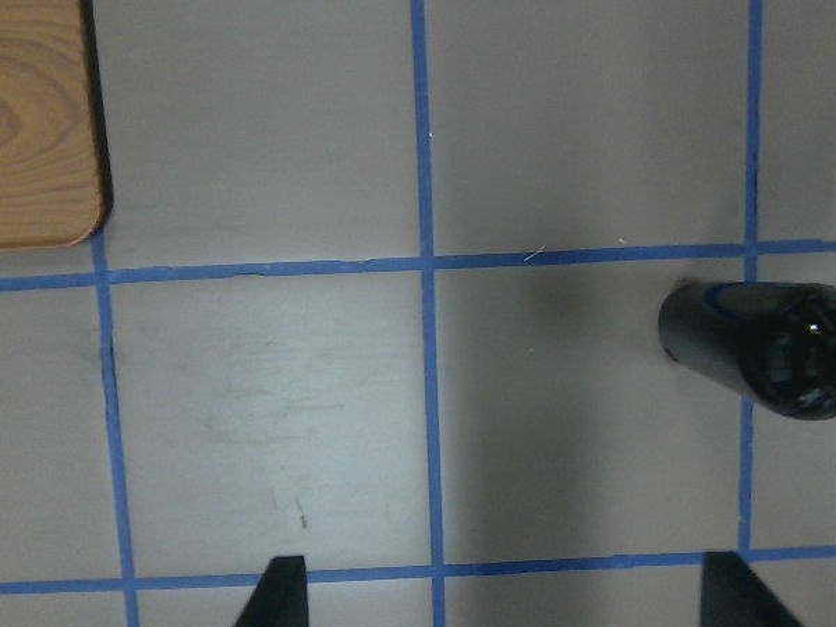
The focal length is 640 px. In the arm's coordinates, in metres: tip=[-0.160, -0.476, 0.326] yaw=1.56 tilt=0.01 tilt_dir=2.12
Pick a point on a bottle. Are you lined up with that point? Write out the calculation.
Bottle: at (803, 349)
Where the gripper would land: (463, 368)
Offset right in the picture ≈ 0.163 m
Offset up in the picture ≈ 0.034 m
Picture right, in the arm's axes = (cos(yaw), sin(yaw)) = (cos(1.56), sin(1.56)) = (0.011, 1.000)
Picture up, in the arm's axes = (-sin(yaw), cos(yaw)) = (-1.000, 0.011)
Move = offset right × picture right + offset up × picture up = 0.163 × (0.011, 1.000) + 0.034 × (-1.000, 0.011) = (-0.032, 0.163) m
Goal = tip + move = (-0.160, -0.476) + (-0.032, 0.163) = (-0.192, -0.313) m
Length of the move = √((-0.032)² + 0.163²) = 0.166 m
Lined up (within 0.02 m)? 0.166 ≥ 0.02, so no
